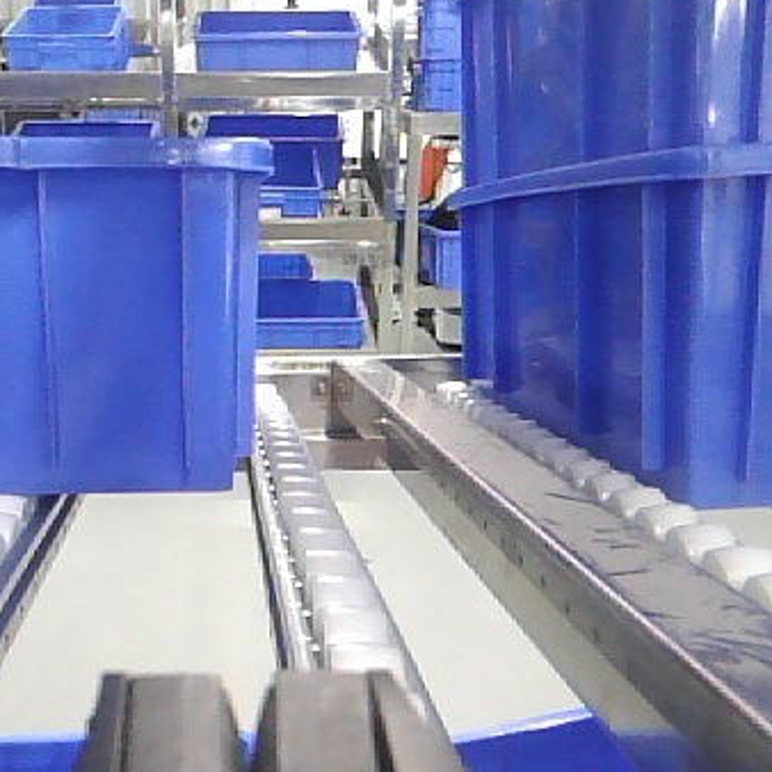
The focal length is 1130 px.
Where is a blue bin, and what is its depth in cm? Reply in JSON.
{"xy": [83, 268], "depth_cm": 53.6}
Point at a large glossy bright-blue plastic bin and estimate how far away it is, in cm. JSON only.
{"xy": [713, 199], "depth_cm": 51.4}
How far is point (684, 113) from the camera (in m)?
0.53
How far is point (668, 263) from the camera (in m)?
0.55
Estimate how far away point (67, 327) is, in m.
0.54
